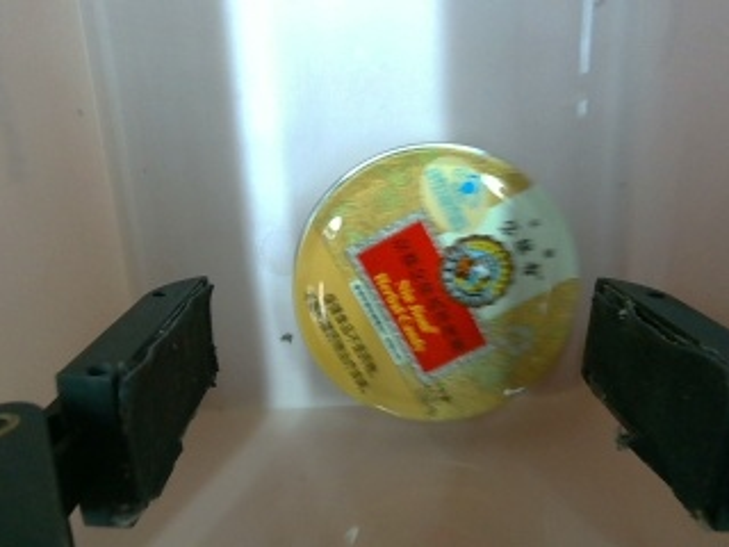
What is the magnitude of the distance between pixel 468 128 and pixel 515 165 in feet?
0.054

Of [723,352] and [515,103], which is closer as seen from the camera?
[723,352]

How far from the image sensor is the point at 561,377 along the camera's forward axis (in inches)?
5.81

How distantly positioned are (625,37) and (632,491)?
0.362 feet

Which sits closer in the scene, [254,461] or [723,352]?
[723,352]

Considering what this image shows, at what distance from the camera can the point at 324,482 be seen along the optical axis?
0.405 feet

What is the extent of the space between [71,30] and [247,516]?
0.131m

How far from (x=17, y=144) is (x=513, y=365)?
0.146 metres

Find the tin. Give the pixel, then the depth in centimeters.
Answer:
[436, 279], 12.0 centimeters

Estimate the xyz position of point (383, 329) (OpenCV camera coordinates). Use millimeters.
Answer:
(5, 14, 123)

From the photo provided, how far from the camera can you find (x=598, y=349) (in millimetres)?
86

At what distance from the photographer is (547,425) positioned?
139mm

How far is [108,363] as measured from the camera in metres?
0.061

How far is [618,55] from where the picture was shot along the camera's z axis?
12.8 cm

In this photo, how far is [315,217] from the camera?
0.118 meters

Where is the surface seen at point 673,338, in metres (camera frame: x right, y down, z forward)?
(0.043, 0.009, 0.070)

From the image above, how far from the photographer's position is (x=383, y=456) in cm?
13.2

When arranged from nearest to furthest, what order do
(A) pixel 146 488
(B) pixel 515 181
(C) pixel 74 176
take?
(A) pixel 146 488
(B) pixel 515 181
(C) pixel 74 176
